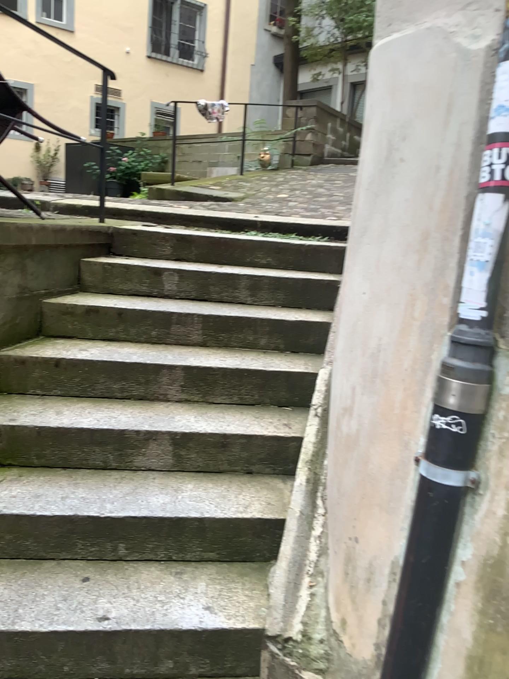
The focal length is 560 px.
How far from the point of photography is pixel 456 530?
133 cm

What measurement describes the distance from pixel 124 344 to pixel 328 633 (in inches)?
62.0

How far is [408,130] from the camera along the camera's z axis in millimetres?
1507

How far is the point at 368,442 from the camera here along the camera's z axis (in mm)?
1556

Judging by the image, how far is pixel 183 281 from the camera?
3186 millimetres

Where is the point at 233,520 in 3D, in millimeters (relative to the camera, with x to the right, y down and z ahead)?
(-72, 671, 2010)

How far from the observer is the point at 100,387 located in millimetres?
2527

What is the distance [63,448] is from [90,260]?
125 cm

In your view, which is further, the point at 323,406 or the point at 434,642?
the point at 323,406

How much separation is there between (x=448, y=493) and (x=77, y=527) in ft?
4.17

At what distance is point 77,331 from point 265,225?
5.26ft

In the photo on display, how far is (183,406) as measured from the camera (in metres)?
2.49

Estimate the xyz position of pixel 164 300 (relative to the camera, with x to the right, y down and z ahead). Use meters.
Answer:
(-0.48, -0.17, 3.01)

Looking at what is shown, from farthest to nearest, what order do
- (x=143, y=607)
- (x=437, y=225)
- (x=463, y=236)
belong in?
1. (x=143, y=607)
2. (x=437, y=225)
3. (x=463, y=236)

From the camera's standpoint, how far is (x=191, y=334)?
284 cm

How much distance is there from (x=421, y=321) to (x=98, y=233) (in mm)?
2285

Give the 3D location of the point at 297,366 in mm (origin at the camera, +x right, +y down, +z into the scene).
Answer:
(206, 161, 2668)

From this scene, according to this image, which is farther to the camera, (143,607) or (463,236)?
(143,607)

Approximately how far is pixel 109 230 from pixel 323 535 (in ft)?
7.42

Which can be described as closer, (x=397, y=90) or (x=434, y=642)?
(x=434, y=642)

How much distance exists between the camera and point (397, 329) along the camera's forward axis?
4.88 feet

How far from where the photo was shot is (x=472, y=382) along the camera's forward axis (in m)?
1.26

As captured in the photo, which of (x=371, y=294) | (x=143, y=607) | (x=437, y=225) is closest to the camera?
(x=437, y=225)
